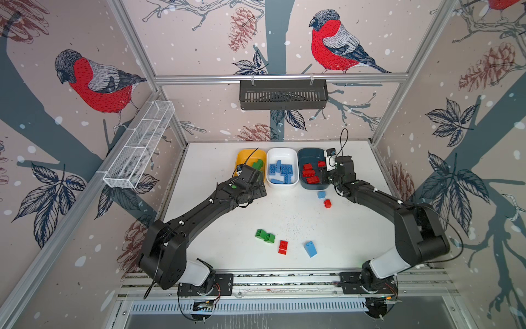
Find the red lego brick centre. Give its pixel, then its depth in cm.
(313, 180), 102.8 cm
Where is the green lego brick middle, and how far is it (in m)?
(260, 234), 0.850 m
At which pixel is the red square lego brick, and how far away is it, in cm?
(306, 167), 107.6 cm
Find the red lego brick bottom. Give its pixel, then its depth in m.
(282, 249), 0.823 m
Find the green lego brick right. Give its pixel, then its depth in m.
(269, 237), 0.837 m
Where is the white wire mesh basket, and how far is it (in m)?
(123, 172), 0.708 m
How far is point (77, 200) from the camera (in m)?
0.58
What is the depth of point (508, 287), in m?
0.56
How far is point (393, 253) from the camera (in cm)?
53.5
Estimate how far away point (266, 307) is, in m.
0.71
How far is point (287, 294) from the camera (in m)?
0.73
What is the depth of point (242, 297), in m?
0.72
